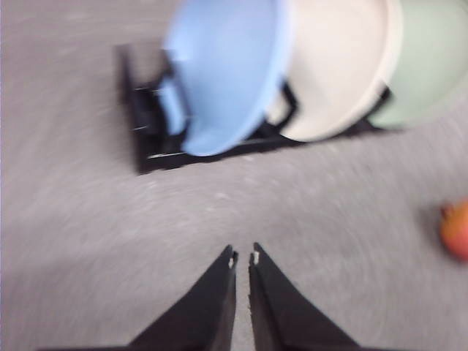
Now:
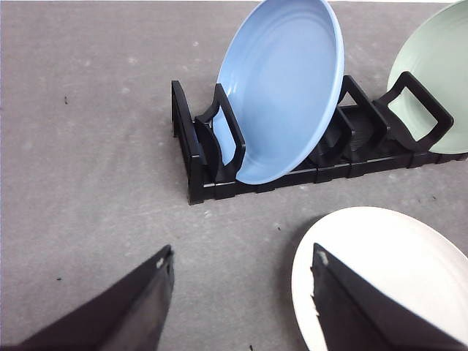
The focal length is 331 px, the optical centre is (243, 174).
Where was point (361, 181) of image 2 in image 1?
[304, 152]
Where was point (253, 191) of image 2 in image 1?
[201, 162]
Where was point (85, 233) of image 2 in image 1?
[22, 205]
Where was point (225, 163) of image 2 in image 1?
[170, 134]
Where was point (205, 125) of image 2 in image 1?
[151, 93]
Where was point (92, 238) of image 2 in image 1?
[30, 210]
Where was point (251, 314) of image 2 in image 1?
[191, 279]
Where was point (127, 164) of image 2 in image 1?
[67, 132]
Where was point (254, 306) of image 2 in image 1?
[195, 272]
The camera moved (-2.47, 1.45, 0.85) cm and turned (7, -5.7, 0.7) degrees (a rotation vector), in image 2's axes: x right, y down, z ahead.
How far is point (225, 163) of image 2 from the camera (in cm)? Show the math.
Same point in image 1: (170, 134)
Lens distortion: small
Corrected for the turn = (170, 134) rotated by (-7, 5.7, -0.7) degrees = (204, 176)
Parallax in x = 204 − 225 = -21 px
Pixels from centre = 204 − 243 = -39 px
Depth = (focal length × move right − pixels from centre × move ahead) / parallax = (331 × (-2.47) − (-39) × 0.85) / (-21) = (-817.57 − (-33.15)) / (-21) = -784.42 / (-21) = 37.4 cm
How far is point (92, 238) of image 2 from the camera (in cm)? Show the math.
Same point in image 1: (30, 210)
Lens distortion: small
Corrected for the turn = (30, 210) rotated by (-7, 5.7, -0.7) degrees = (71, 251)
Parallax in x = 71 − 92 = -21 px
Pixels from centre = 71 − 243 = -172 px
Depth = (focal length × move right − pixels from centre × move ahead) / parallax = (331 × (-2.47) − (-172) × 0.85) / (-21) = (-817.57 − (-146.2)) / (-21) = -671.37 / (-21) = 32.0 cm
